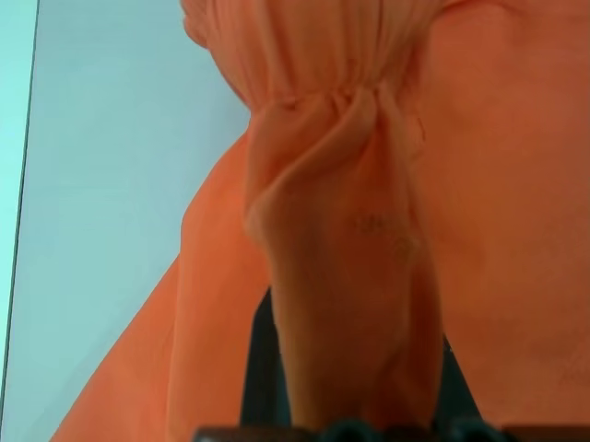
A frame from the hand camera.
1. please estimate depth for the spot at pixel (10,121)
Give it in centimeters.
28.6 centimeters, roughly.
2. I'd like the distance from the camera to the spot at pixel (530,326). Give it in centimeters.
About 13.7 centimeters.
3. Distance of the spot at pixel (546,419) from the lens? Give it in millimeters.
126 millimeters.
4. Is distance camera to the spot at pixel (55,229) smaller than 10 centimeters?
no
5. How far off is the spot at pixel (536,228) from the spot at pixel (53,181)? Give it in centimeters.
Roughly 29.8 centimeters.
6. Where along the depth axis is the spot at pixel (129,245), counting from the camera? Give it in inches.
Looks like 9.0 inches.
